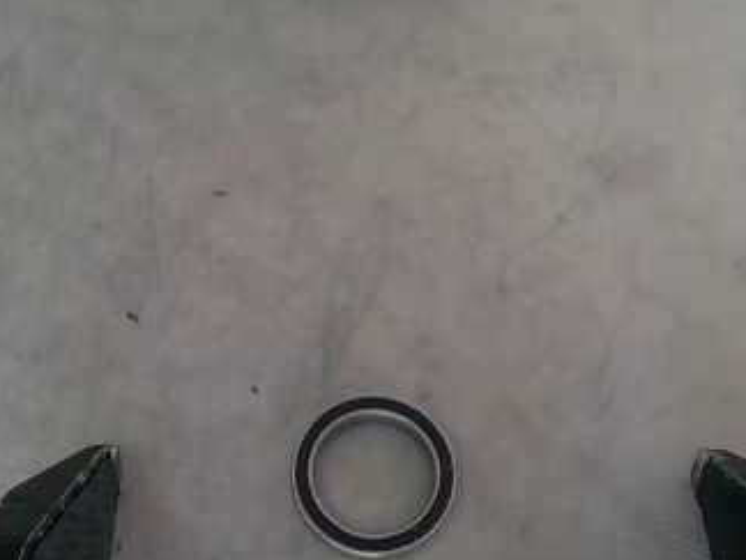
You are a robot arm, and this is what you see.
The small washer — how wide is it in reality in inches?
Side to side, the width of the small washer is about 0.7 inches.
